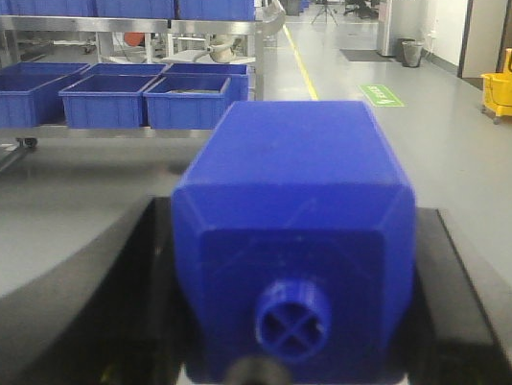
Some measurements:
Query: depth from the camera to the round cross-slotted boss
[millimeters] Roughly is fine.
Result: 78
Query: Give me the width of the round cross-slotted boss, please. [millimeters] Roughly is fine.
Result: 12
